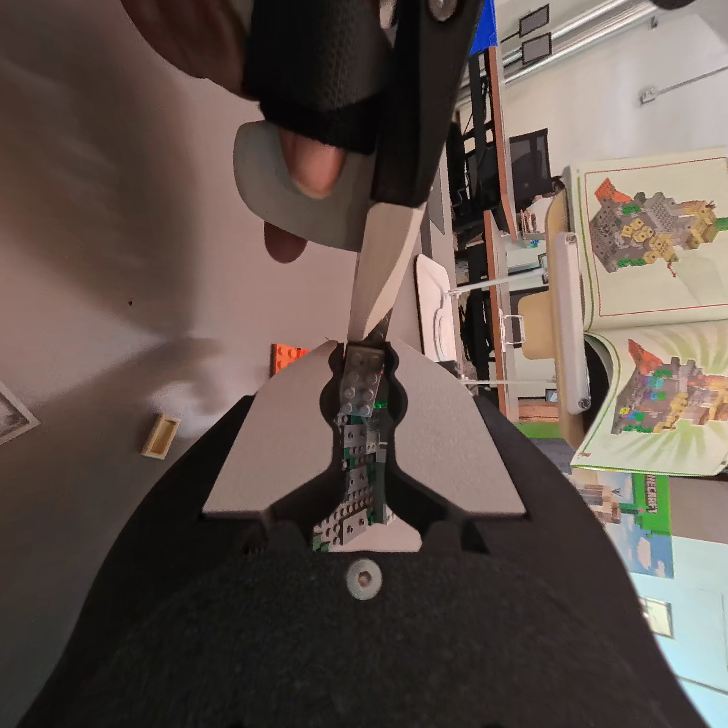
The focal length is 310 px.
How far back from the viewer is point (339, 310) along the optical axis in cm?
23.7

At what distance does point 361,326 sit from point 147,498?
7.9 cm

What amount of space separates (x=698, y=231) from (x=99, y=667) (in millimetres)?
544

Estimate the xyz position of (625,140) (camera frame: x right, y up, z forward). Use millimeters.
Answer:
(2962, 2524, 3455)

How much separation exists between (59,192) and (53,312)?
4.0 cm

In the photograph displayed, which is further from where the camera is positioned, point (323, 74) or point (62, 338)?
point (62, 338)

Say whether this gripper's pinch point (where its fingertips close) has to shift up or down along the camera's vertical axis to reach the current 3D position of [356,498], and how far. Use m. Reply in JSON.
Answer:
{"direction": "down", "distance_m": 0.110}

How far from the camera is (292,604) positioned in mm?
46

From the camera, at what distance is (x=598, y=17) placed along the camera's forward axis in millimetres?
3500

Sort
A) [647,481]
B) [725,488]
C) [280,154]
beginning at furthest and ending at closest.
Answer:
1. [725,488]
2. [647,481]
3. [280,154]

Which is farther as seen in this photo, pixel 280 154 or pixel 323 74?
pixel 280 154

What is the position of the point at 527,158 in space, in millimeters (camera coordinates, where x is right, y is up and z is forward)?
(1187, 1495, 2220)

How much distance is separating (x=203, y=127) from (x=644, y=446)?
1.584 feet

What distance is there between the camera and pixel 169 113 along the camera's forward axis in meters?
0.132

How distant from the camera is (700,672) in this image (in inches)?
133.25

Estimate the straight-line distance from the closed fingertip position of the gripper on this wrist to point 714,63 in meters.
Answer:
5.503

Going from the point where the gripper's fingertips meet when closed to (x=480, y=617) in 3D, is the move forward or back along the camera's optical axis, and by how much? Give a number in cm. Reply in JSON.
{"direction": "back", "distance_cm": 9.9}

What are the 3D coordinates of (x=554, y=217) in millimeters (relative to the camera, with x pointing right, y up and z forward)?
(231, 176, 369)

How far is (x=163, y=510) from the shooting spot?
0.207 feet

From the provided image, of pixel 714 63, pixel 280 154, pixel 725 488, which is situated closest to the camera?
pixel 280 154

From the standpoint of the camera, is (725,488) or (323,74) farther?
(725,488)

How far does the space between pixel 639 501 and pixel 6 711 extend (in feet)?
1.919

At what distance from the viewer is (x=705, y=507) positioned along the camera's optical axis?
364.7cm

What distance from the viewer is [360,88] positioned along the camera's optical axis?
67mm

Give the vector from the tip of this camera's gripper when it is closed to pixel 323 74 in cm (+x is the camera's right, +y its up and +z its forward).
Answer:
(-0.9, 5.2, -8.0)

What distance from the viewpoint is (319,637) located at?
4.3 cm

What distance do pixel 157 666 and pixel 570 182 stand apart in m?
0.482
